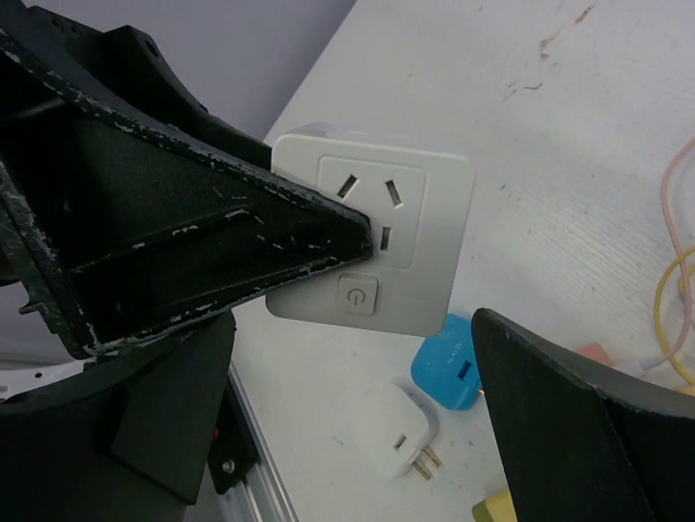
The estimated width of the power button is 12 mm.
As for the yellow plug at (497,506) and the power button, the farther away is the yellow plug.
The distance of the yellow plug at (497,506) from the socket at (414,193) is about 238 mm.
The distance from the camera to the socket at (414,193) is 120 mm.
